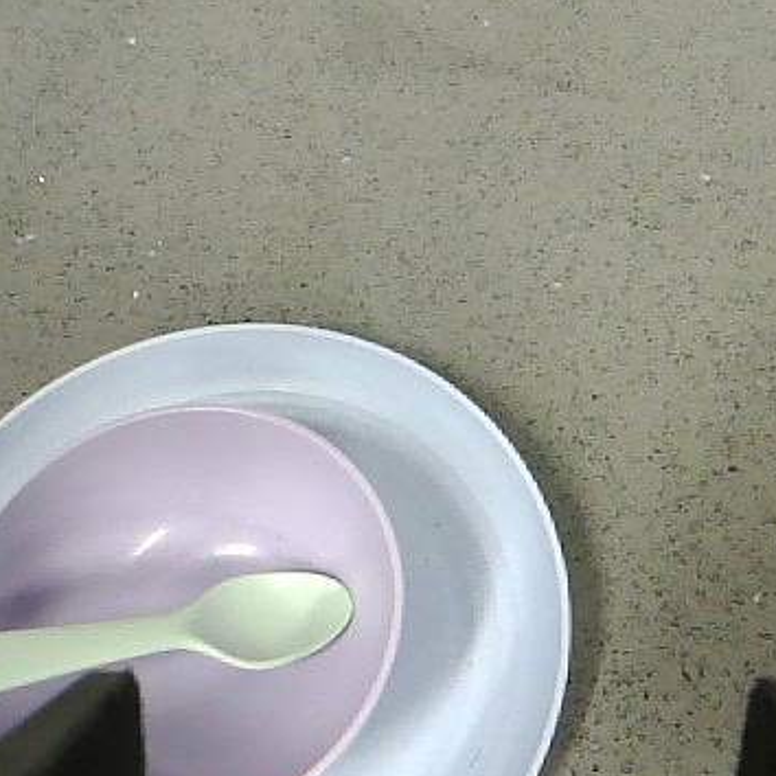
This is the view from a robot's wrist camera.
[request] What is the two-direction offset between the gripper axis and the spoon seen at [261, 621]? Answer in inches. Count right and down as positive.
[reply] [-2.3, 3.8]
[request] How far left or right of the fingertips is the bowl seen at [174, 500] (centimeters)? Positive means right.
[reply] -9.1
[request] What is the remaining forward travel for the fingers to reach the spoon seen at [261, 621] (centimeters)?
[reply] 20.7
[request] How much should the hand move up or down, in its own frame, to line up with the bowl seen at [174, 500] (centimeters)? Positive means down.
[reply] 6.8
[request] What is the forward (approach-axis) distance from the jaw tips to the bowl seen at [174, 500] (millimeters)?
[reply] 240
